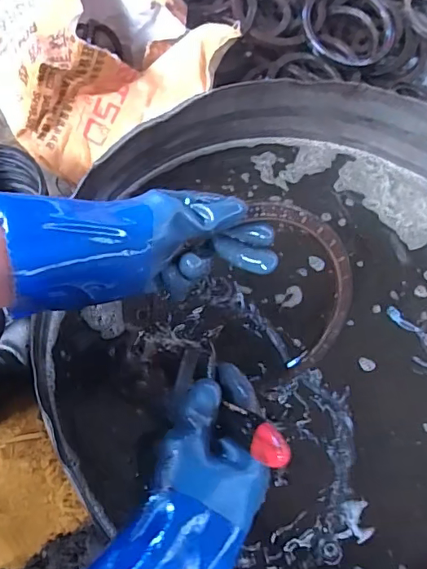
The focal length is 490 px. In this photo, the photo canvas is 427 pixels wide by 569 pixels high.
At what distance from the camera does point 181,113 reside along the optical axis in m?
0.54

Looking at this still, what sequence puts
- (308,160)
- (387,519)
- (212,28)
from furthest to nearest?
(212,28)
(308,160)
(387,519)

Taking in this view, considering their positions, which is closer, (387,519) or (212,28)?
(387,519)

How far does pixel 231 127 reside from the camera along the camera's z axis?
23.15 inches

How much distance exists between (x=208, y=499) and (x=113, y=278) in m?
0.17

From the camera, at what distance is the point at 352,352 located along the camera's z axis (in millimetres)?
544

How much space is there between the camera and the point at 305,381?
51.8 cm

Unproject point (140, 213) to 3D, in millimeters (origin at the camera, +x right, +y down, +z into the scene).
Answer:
(-56, -49, 364)

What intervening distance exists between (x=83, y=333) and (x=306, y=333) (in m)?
0.24

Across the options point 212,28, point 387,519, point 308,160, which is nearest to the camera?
point 387,519

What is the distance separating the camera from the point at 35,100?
761 millimetres

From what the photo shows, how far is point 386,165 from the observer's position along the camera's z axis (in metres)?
0.64

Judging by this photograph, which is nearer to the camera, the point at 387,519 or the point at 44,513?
the point at 387,519

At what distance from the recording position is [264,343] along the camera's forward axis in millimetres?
529

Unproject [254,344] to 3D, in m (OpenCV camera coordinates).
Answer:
(0.039, 0.068, 0.527)

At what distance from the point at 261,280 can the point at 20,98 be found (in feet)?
1.64

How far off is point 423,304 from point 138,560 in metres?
0.42

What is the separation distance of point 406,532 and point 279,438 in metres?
0.26

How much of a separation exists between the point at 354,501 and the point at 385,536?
4.1cm

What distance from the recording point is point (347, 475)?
49.1 centimetres

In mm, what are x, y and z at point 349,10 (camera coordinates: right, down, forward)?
(226, -474, 980)

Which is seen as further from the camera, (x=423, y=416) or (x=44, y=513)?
(x=44, y=513)

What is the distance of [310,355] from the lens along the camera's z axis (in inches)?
18.85
